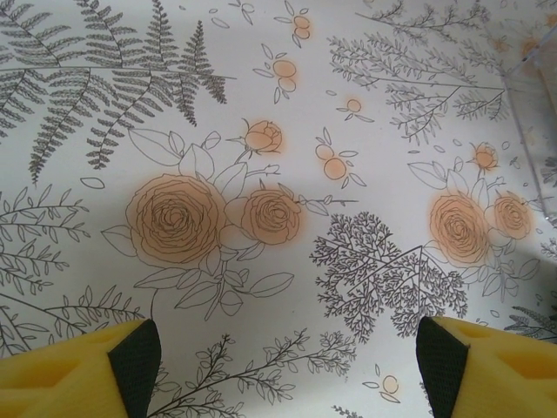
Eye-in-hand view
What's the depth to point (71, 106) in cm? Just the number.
14.3
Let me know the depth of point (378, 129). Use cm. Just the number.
18.9
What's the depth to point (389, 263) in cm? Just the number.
16.5
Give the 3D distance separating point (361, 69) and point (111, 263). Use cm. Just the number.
16.7
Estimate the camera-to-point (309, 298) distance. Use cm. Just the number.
14.8
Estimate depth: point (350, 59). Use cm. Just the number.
19.8
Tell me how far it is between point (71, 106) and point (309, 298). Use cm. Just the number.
13.1
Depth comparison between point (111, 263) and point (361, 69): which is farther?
point (361, 69)
